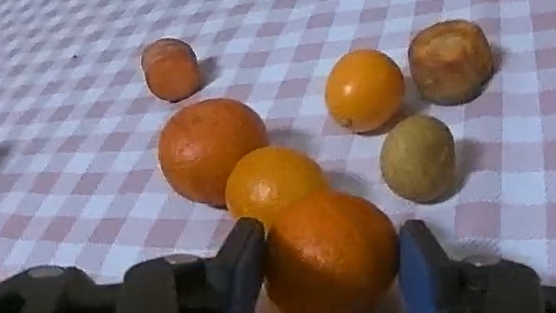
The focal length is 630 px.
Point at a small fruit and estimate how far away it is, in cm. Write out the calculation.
Location: (205, 139)
Opposite edges: (176, 191), (238, 102)
Apparent size = √((238 - 176)² + (191 - 102)²) = 108 px
Physical size ≈ 4.0 cm
Depth = focal length · physical size / apparent size = 630 · 4.0 / 108 = 23.3 cm
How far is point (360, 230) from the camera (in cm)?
13.5
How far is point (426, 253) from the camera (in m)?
0.111
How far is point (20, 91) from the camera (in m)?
0.382
